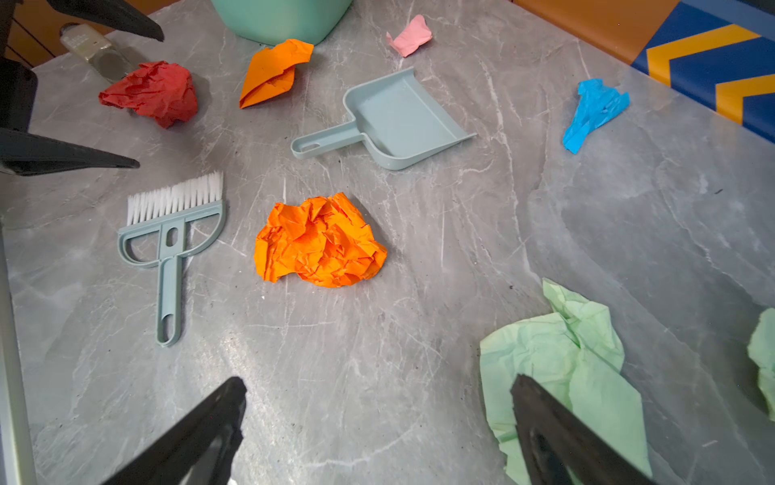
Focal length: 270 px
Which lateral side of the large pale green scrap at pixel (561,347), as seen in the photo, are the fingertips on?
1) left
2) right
1)
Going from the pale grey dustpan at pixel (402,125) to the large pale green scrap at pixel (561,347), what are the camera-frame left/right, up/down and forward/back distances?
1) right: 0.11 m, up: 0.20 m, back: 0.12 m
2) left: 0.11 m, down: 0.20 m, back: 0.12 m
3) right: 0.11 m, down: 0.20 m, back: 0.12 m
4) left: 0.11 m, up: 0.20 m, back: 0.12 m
3)
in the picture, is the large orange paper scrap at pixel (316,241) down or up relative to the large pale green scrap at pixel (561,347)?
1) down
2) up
2)
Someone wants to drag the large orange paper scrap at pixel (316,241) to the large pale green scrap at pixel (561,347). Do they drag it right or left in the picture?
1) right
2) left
1)
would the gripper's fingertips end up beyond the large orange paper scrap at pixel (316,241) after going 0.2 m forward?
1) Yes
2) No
1)
